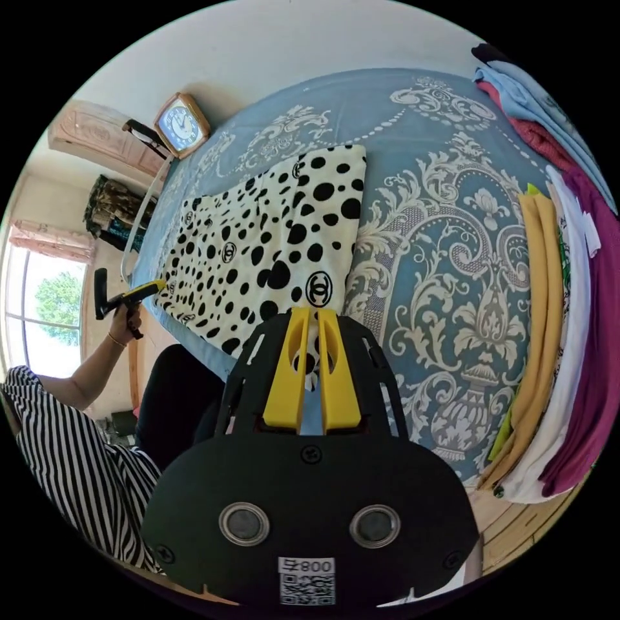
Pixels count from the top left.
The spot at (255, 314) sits 26.3 cm from the camera.
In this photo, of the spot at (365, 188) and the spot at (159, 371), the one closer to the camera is the spot at (365, 188).
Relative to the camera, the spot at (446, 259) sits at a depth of 16.8 cm.
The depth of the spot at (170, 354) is 41.3 cm.
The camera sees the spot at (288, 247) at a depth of 24.4 cm.
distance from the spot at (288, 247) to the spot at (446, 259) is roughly 20.6 cm
